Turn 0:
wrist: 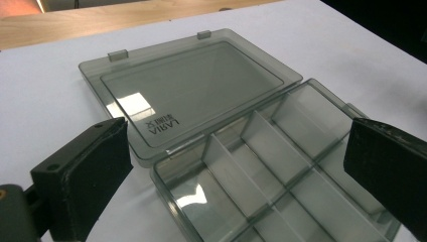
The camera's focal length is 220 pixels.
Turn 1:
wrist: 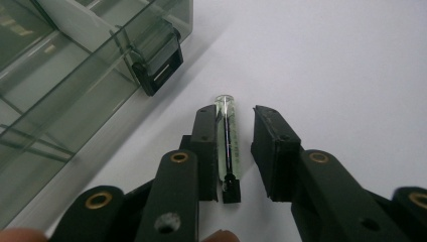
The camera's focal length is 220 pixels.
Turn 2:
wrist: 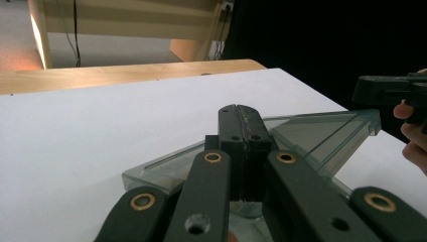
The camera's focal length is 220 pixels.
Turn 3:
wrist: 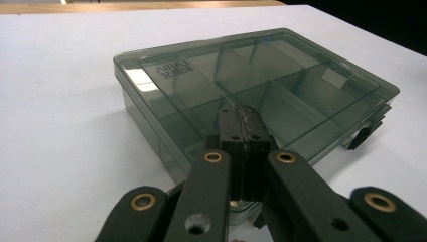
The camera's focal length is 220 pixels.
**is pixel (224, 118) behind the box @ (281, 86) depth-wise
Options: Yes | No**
No

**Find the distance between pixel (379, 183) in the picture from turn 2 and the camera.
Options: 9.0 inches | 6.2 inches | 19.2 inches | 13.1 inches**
13.1 inches

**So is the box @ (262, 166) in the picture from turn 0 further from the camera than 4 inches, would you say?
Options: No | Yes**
Yes

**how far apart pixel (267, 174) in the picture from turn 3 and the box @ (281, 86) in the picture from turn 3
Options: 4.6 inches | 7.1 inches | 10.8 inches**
4.6 inches

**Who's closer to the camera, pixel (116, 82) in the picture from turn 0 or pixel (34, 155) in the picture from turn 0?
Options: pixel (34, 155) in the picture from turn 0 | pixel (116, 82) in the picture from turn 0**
pixel (34, 155) in the picture from turn 0

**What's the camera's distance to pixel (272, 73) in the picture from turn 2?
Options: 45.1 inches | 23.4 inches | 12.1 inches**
23.4 inches

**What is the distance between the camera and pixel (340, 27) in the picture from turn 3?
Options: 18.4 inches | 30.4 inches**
18.4 inches

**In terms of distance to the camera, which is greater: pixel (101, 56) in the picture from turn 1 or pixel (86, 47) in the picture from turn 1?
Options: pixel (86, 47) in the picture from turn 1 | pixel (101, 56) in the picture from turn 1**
pixel (86, 47) in the picture from turn 1

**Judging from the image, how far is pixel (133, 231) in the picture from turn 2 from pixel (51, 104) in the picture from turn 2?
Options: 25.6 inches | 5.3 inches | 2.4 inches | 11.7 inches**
11.7 inches

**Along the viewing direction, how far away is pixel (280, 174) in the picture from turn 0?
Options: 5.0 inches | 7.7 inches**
7.7 inches

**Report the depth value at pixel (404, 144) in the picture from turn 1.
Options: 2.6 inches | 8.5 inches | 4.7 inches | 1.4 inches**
4.7 inches

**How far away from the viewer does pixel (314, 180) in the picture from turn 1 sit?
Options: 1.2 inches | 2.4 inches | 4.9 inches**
2.4 inches

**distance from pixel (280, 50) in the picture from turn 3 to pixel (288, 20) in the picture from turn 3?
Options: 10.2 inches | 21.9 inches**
10.2 inches

